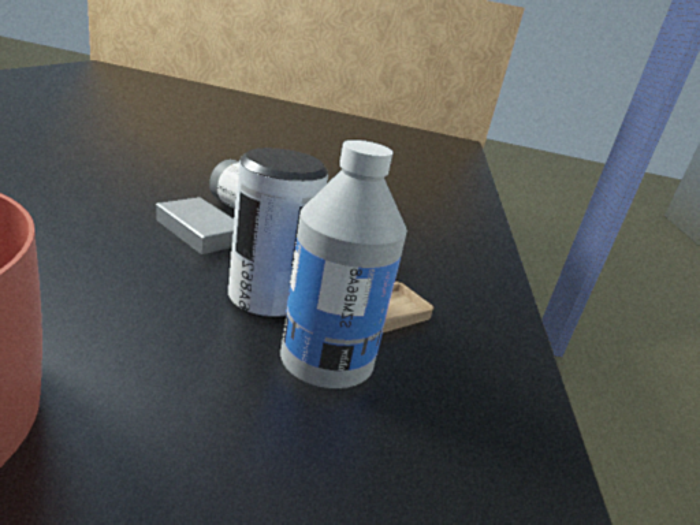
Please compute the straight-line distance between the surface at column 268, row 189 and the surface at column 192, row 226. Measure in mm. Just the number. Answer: 163
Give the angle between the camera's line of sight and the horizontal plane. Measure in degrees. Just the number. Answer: 26
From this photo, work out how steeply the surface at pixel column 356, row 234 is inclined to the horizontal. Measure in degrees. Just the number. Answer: 55
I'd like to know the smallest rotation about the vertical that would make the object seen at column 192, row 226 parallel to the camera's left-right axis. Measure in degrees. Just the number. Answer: 44
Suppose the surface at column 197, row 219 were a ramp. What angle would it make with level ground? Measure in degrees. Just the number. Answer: 0
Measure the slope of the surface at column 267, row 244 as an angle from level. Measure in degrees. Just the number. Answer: 90
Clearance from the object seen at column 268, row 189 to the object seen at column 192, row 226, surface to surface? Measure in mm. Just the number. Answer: 60
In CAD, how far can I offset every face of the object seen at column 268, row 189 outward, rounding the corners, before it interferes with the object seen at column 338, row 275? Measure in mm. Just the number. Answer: 18
